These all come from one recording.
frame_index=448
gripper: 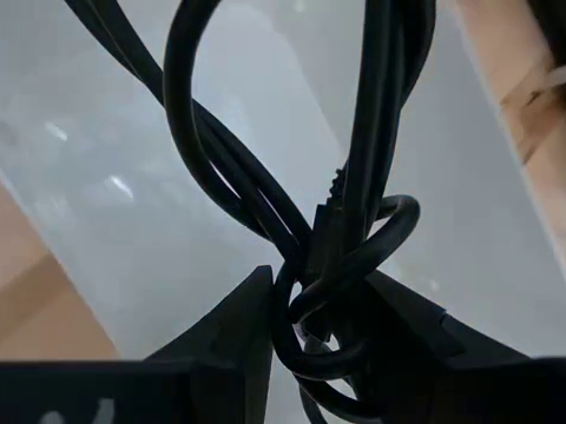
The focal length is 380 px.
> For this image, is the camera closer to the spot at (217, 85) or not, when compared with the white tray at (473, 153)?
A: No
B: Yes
B: Yes
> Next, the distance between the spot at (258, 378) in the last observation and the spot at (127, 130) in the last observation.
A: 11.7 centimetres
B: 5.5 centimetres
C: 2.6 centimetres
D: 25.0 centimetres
A: 11.7 centimetres
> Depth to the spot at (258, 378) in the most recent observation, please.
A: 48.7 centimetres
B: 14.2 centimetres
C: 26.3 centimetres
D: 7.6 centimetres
D: 7.6 centimetres
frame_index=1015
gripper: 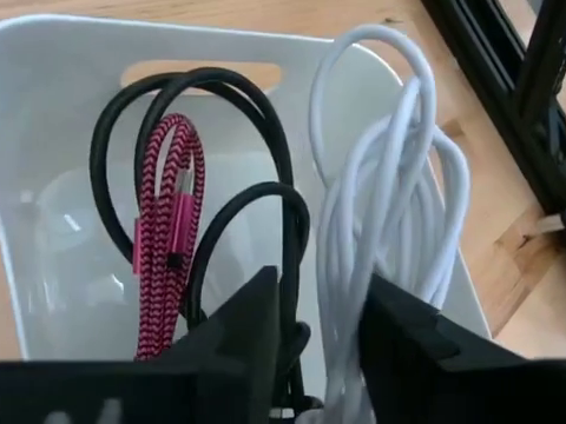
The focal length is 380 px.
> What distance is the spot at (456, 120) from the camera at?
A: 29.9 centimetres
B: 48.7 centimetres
A: 29.9 centimetres
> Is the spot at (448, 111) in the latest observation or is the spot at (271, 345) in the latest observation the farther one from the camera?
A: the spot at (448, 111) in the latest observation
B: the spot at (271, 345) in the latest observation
A: the spot at (448, 111) in the latest observation
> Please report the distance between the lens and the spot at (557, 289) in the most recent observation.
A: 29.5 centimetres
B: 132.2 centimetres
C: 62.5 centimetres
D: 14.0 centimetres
A: 29.5 centimetres
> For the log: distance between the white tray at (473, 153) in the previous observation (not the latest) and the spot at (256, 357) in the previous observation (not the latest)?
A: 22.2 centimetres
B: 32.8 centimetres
A: 22.2 centimetres
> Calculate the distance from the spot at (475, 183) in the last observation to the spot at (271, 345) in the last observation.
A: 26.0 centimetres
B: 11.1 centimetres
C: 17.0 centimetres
A: 26.0 centimetres
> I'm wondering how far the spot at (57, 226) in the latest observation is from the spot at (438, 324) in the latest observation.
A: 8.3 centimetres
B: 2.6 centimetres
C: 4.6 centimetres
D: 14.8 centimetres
D: 14.8 centimetres
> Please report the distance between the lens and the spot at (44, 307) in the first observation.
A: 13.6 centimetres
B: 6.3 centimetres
A: 13.6 centimetres
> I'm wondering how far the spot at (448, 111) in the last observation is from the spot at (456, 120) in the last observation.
1.0 centimetres
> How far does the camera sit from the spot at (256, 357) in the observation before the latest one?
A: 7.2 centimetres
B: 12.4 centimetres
A: 7.2 centimetres
